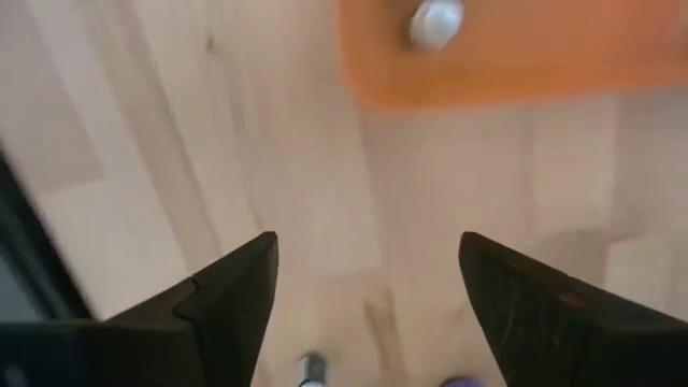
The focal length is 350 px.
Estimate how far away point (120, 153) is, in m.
0.183
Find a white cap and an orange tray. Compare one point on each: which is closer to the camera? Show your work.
White cap: pixel (438, 17), depth: about 13.5 cm
Orange tray: pixel (535, 48), depth: about 17.6 cm
Comparison: 13.5 < 17.6
Answer: white cap
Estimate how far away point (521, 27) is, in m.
0.172
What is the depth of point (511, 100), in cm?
18.5
